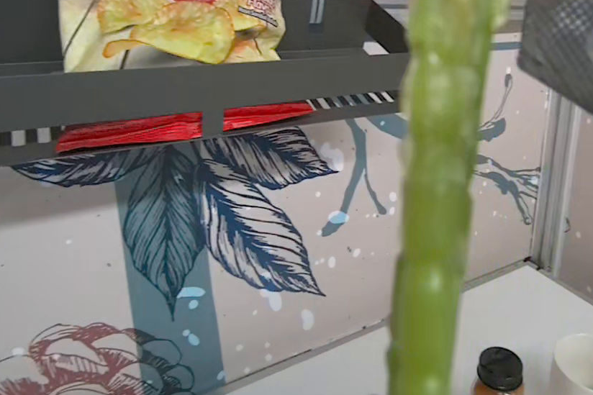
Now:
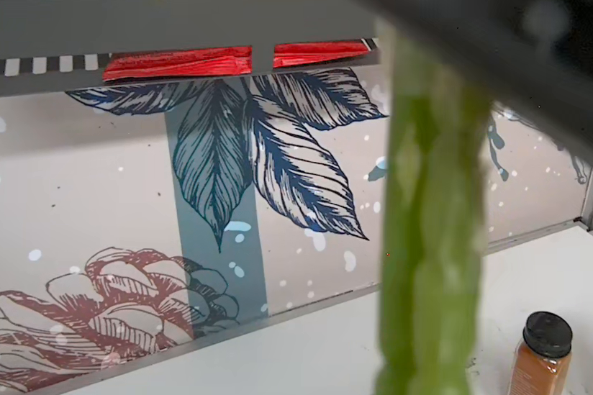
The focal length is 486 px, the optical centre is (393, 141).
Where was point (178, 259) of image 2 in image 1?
[129, 331]
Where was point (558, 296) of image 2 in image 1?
[513, 335]
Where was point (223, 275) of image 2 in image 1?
[177, 344]
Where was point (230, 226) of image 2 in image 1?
[183, 293]
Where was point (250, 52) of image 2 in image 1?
[201, 117]
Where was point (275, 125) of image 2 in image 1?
[227, 187]
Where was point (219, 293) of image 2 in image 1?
[173, 364]
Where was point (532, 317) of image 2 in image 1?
[485, 353]
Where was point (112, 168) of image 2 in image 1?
[60, 241]
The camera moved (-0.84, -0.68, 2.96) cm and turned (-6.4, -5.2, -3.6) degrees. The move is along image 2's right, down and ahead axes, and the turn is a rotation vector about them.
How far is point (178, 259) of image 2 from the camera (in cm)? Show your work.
Same point in image 1: (129, 331)
Lens distortion: small, but non-square pixels can throw off triangulation
Depth by eye ≈ 54.0 cm
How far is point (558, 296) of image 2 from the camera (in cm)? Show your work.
Same point in image 1: (513, 335)
Lens distortion: small, but non-square pixels can throw off triangulation
Depth by eye ≈ 65.1 cm
